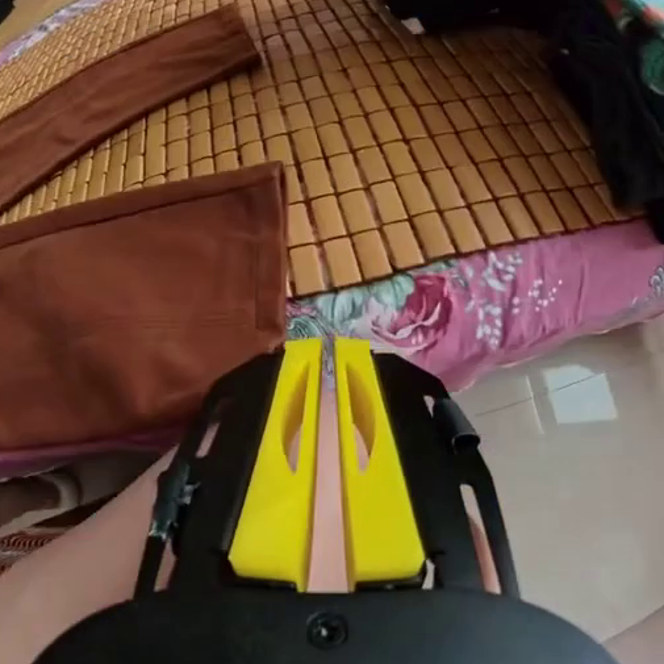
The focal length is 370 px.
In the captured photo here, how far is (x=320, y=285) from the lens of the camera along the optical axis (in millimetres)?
262

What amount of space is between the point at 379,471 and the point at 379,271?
7.93 inches

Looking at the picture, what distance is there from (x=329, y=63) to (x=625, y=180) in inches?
12.15

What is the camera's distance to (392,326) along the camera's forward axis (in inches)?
10.29

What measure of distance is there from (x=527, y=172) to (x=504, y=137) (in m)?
0.043

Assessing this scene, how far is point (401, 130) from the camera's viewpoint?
29.7 cm

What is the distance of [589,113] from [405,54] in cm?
20.0

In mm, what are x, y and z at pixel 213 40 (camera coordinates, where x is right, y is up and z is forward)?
(-151, 376, 373)

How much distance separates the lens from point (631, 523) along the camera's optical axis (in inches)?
25.09

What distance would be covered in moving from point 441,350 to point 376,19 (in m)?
0.409

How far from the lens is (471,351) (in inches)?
10.73

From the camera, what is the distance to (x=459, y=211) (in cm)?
26.6

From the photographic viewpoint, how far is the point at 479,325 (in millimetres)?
261

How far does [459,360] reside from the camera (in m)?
0.278

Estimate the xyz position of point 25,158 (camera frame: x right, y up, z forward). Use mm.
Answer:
(-414, 238, 363)

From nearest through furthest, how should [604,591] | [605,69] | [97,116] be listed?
1. [605,69]
2. [97,116]
3. [604,591]

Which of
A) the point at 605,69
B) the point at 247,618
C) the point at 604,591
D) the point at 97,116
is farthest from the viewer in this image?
the point at 604,591

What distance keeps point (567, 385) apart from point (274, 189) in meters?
0.795

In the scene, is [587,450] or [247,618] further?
[587,450]

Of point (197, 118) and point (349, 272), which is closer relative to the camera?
point (349, 272)

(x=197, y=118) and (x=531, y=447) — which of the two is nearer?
(x=197, y=118)

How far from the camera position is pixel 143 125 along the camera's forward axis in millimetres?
338

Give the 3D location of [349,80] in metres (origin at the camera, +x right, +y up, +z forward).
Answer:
(0.017, 0.253, 0.322)
